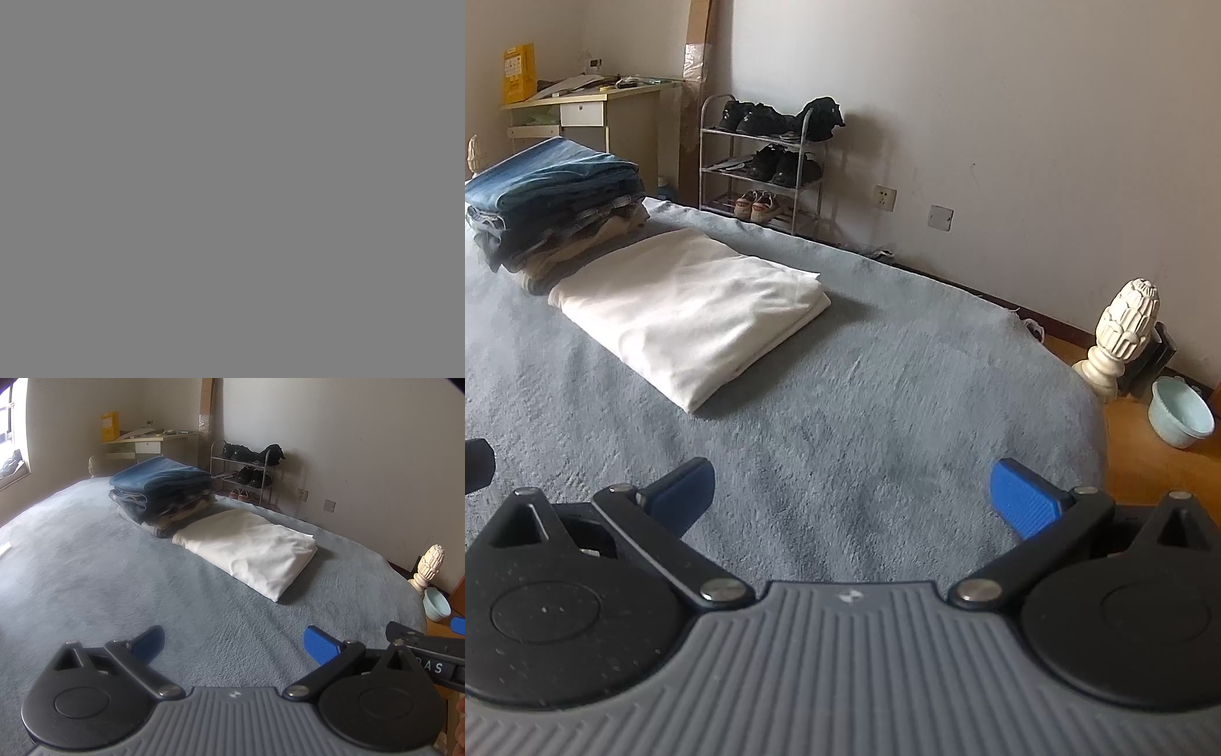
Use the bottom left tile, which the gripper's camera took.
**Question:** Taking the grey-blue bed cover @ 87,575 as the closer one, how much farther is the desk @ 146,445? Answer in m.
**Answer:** 1.0m more distance.

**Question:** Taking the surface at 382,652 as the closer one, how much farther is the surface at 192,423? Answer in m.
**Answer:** 1.6m more distance.

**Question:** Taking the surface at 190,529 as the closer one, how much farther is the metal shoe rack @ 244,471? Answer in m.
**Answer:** 1.0m more distance.

